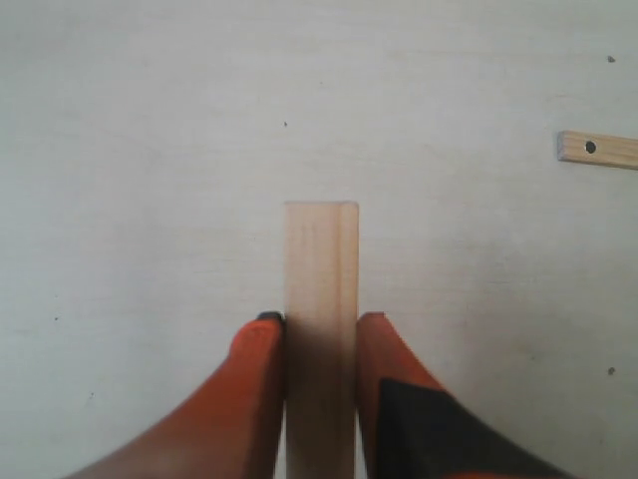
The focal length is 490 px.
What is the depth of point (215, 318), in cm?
25.5
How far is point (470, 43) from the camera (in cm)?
31.7
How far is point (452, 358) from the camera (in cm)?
27.9
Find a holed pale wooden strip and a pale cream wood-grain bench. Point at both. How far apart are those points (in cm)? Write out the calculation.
Holed pale wooden strip: pixel (596, 150), depth ≈ 31.5 cm
Pale cream wood-grain bench: pixel (150, 150), depth ≈ 26.2 cm
Gap in the image plane ≈ 26.7 cm
Depth gap = 31.5 − 26.2 = 5.3 cm
Straight-line distance = √(gap in the image plane² + depth gap²) = √(26.7² + 5.3²) = 27.2 cm
